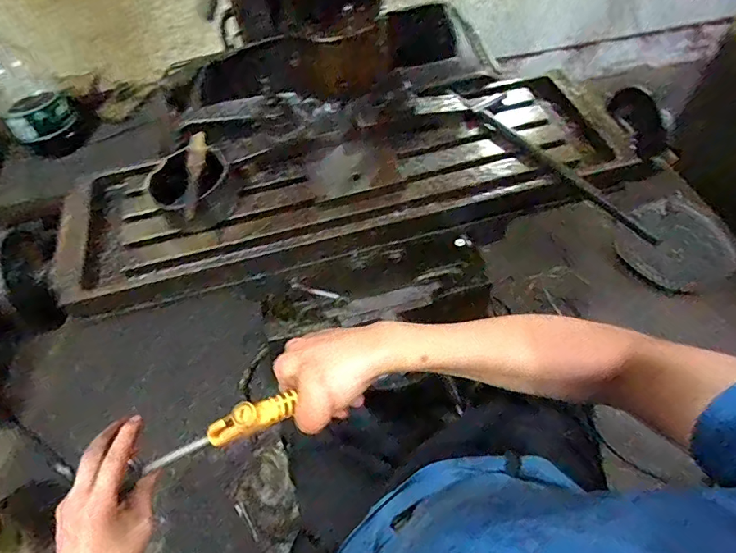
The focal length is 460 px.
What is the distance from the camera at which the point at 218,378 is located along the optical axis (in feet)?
4.803

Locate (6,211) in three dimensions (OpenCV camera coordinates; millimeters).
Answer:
(-1092, -197, 1393)

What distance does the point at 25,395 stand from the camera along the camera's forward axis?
1428 mm

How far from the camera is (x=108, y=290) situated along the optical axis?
596 mm

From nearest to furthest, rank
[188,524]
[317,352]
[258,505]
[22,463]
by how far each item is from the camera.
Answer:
[317,352] < [258,505] < [188,524] < [22,463]

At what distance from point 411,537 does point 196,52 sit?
170.1cm

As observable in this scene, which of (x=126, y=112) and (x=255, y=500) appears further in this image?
(x=126, y=112)

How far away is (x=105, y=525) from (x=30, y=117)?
1.375 m

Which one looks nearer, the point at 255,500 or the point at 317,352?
the point at 317,352

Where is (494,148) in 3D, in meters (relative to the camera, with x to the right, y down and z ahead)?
(0.187, -0.190, 0.683)

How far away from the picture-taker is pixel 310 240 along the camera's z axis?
62.9 cm

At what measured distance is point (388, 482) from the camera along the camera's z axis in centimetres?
63.5

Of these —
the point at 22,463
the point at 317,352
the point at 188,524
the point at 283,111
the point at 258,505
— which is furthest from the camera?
the point at 22,463

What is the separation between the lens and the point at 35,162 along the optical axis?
55.43 inches

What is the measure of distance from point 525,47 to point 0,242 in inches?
85.02

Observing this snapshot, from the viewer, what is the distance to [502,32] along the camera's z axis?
1976mm

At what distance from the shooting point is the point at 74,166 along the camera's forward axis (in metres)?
1.454

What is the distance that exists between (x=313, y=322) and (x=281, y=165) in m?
0.266

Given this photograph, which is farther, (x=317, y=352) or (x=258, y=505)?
(x=258, y=505)

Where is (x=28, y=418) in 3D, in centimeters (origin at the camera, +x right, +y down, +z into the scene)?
(-103.8, 43.2, 141.1)

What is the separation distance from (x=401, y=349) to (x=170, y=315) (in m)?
1.249

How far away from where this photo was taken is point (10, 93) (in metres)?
1.273

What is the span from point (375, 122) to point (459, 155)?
0.132 m
